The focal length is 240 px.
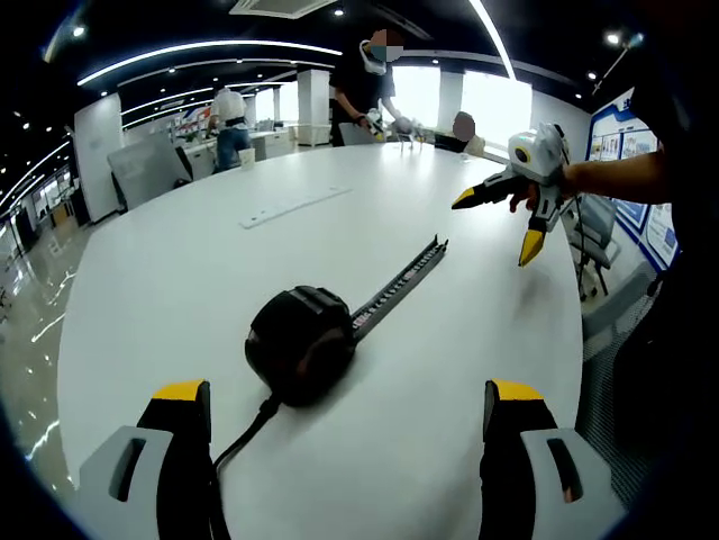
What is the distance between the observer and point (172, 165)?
0.806 meters

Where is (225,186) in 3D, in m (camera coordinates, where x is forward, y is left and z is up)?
(0.645, 0.420, 0.289)

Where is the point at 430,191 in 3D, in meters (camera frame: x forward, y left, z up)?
(0.623, -0.214, 0.239)

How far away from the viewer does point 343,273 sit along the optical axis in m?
0.310

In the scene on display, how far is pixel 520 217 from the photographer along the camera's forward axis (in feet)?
1.776

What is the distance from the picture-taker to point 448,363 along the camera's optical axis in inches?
8.10

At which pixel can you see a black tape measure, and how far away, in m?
(301, 343), 0.137 m

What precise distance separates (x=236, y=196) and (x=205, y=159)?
228.8cm

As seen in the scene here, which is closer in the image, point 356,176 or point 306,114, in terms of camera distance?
point 356,176

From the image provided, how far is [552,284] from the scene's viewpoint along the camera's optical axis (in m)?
0.308

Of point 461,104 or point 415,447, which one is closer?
point 415,447

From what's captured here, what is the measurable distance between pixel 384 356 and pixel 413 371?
0.104 feet

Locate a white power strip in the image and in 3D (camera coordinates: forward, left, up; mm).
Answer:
[292,206], at (484, 136, 150)

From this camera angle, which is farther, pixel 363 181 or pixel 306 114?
pixel 306 114

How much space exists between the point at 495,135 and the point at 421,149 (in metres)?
3.909

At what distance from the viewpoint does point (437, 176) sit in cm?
80.3

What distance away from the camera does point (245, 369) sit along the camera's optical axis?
19.1 cm

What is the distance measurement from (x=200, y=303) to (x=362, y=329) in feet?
0.668

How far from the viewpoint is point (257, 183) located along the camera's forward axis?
2.088ft
